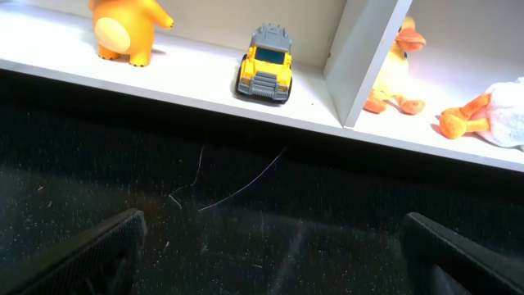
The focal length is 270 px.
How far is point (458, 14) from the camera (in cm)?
35.9
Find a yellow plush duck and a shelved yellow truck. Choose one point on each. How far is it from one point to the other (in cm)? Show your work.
Yellow plush duck: pixel (391, 81), depth ~ 34.4 cm
Shelved yellow truck: pixel (264, 79), depth ~ 27.9 cm
Offset across the image ~ 16.8 cm
Depth offset = 34.4 - 27.9 = 6.5 cm
Distance = sqrt(offset across the image**2 + depth offset**2) = sqrt(16.8**2 + 6.5**2) = 18.0 cm
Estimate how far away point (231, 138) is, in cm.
41.3
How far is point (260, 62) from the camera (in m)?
0.282
